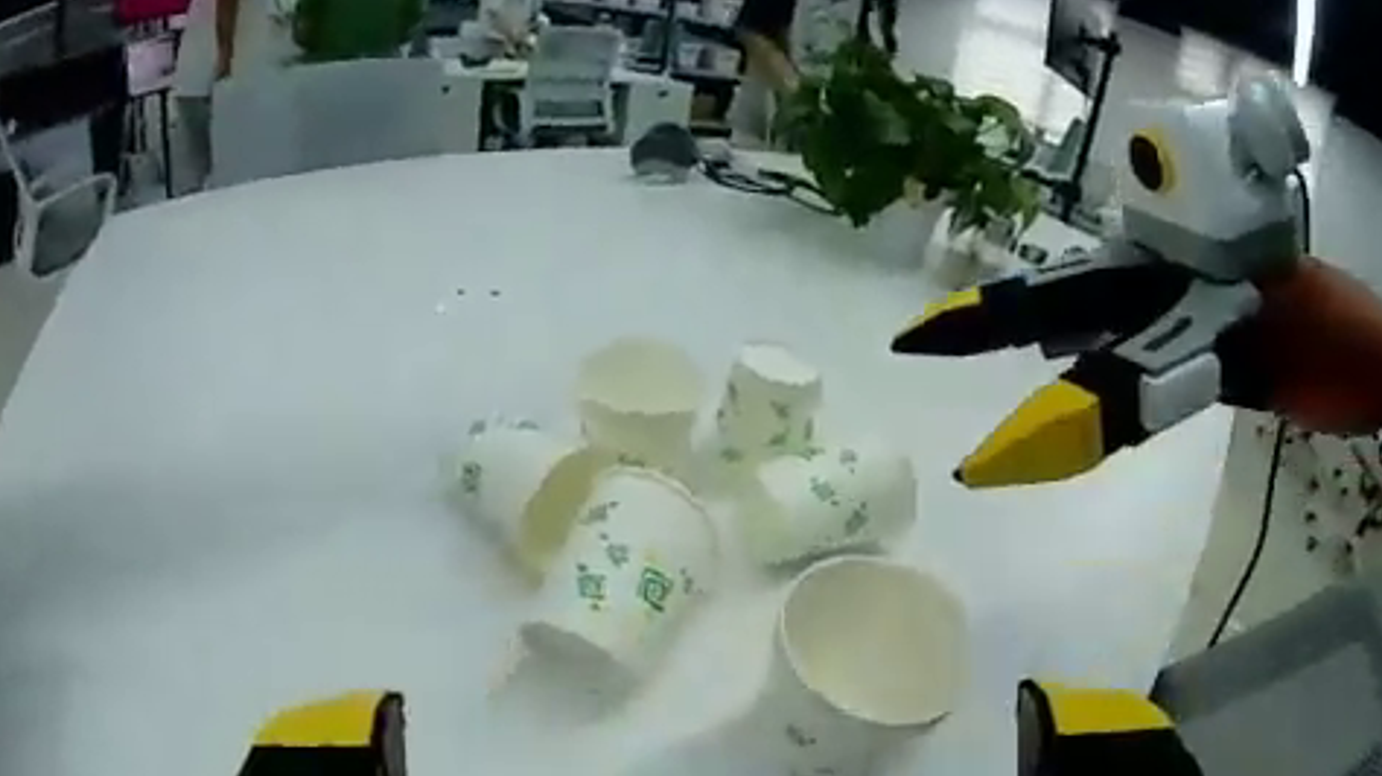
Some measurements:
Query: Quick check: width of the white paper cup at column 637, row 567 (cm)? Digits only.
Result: 6.3
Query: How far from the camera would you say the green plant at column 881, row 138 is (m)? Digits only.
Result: 0.709
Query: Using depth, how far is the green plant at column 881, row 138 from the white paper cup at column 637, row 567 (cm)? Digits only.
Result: 66.2
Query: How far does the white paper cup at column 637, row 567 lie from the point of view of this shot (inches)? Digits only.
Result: 10.0
